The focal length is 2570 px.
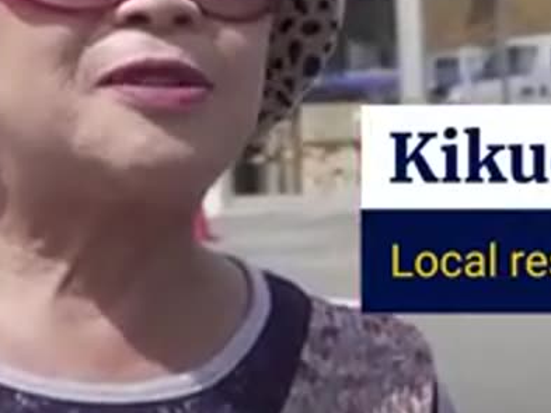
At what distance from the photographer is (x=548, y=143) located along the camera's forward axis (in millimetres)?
3036

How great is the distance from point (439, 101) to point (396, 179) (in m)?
0.85

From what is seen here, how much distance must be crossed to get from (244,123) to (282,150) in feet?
3.40

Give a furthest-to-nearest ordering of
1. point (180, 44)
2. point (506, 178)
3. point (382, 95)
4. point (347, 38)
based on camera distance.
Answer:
point (382, 95) > point (506, 178) > point (347, 38) > point (180, 44)

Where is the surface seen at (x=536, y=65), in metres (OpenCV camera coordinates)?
(0.40, -0.22, 3.94)

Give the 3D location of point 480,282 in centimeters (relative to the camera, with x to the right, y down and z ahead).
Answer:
(24, 9, 302)

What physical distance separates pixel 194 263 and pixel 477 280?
163 cm

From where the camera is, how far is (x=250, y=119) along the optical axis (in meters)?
1.35

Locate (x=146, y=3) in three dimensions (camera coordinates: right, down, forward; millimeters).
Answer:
(-67, -105, 1331)

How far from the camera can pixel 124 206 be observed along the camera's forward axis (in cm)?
135

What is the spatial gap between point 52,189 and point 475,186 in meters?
1.57

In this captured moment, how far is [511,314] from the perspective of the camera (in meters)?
3.08

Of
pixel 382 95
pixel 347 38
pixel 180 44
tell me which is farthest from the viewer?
pixel 382 95

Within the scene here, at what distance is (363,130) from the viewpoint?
335 centimetres

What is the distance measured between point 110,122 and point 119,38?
5 centimetres

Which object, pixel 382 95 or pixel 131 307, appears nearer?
pixel 131 307

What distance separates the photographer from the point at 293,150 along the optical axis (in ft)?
8.74

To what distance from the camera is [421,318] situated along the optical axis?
111 inches

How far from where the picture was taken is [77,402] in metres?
1.35

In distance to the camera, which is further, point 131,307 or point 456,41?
point 456,41

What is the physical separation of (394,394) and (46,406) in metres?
0.21

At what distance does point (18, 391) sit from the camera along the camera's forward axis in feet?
4.42
